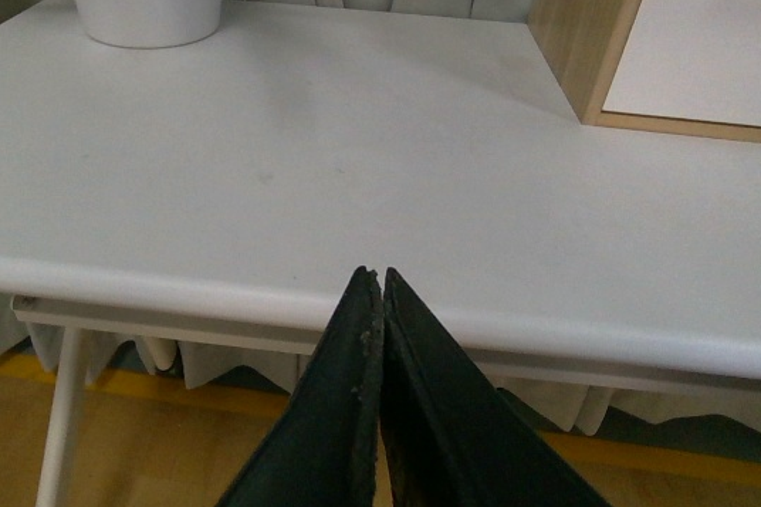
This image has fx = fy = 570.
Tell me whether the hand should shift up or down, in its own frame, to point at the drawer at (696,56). down
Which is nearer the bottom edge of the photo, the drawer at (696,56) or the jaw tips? the jaw tips
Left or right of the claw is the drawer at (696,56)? right
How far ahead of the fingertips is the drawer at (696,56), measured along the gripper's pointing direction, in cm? 34
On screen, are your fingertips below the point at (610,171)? yes
